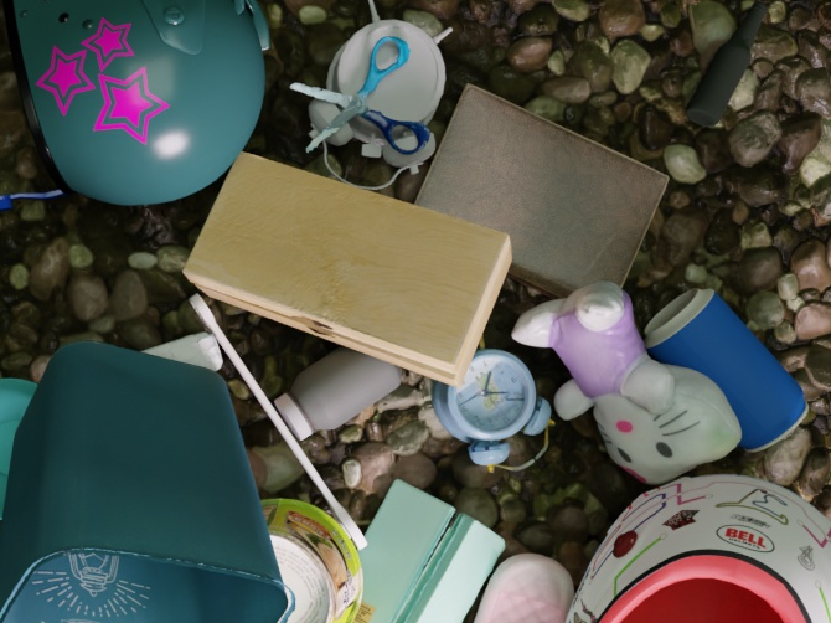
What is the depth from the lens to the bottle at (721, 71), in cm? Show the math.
Edges: (761, 1), (697, 124)
Physical size across the view ≈ 13.0 cm
Size in the image = √((761 − 697)² + (124 − 1)²) = 139 px
Focal length ≈ 1140 px
Depth = focal length × physical size ÷ size in the image = 1140 × 13.0 ÷ 139 = 106.6 cm
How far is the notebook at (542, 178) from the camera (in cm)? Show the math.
Edges: (435, 153), (639, 249)
Physical size across the view ≈ 20.7 cm
Size in the image = √((639 − 435)² + (249 − 153)²) = 225 px
Depth = focal length × physical size ÷ size in the image = 1140 × 20.7 ÷ 225 = 104.9 cm
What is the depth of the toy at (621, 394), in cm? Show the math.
Edges: (541, 303), (702, 465)
Physical size across the view ≈ 20.2 cm
Size in the image = √((702 − 541)² + (465 − 303)²) = 228 px
Depth = focal length × physical size ÷ size in the image = 1140 × 20.2 ÷ 228 = 101.0 cm
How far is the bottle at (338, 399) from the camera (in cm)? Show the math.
Edges: (295, 437), (396, 366)
Physical size across the view ≈ 11.1 cm
Size in the image = √((396 − 295)² + (437 − 366)²) = 123 px
Depth = focal length × physical size ÷ size in the image = 1140 × 11.1 ÷ 123 = 102.9 cm
